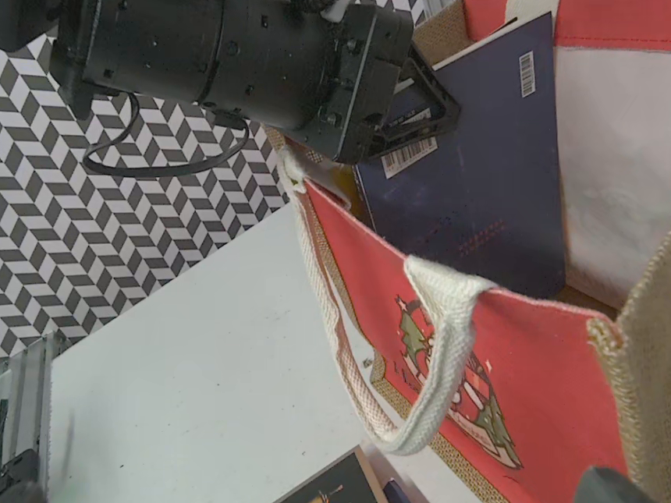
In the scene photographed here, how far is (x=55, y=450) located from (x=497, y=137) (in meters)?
0.515

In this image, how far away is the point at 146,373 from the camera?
57.5 cm

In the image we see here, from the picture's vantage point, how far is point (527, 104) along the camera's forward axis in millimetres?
343

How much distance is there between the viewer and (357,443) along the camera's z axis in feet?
1.428

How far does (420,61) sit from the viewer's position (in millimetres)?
286

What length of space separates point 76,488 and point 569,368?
478 mm

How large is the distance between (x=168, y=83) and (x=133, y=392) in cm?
43.0

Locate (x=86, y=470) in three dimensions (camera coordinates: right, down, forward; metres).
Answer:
(-0.244, 0.199, 0.501)

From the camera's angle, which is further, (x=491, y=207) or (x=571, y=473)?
(x=491, y=207)

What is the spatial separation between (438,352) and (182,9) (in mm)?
161

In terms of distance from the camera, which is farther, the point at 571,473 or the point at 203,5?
the point at 571,473

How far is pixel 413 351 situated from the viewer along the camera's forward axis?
31.3 cm

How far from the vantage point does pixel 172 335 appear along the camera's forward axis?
0.613 metres

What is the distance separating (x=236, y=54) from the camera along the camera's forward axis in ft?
0.730

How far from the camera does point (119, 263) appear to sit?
70.3cm

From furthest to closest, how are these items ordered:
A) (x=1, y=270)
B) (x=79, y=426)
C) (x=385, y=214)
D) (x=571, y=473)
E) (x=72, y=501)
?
(x=1, y=270), (x=79, y=426), (x=72, y=501), (x=385, y=214), (x=571, y=473)

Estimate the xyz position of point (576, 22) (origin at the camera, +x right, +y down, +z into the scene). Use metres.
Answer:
(0.138, -0.126, 0.317)

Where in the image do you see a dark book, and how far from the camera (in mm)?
[479,191], 352 mm
